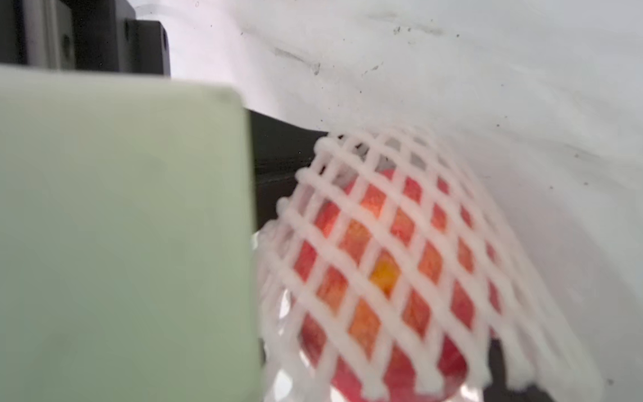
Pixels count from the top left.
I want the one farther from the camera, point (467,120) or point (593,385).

Point (467,120), I'd say.

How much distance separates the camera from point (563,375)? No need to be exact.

Estimated at 11 cm.

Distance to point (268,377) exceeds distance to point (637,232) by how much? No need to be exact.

8 cm behind.

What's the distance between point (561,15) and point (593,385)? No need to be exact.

My estimate is 11 cm.

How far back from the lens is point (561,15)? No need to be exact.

Estimated at 11 cm.

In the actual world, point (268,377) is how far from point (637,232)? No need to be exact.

It's about 15 cm.

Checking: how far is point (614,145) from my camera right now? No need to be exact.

10 cm from the camera.

